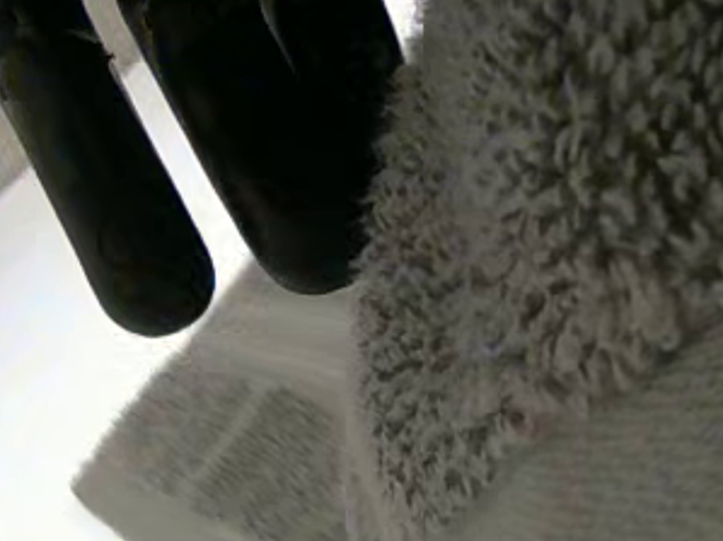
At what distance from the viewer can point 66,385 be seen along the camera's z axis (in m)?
0.45

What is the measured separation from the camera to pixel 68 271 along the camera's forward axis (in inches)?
21.74

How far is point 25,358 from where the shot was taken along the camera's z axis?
1.649 ft

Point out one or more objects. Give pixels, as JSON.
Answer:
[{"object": "looped cloth", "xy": [666, 199]}]

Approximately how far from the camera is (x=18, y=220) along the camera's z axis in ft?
2.23

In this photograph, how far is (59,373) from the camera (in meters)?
0.47

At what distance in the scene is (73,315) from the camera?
1.659 ft

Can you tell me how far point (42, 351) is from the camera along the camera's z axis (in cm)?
49.7

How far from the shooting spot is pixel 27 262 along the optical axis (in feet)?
1.99
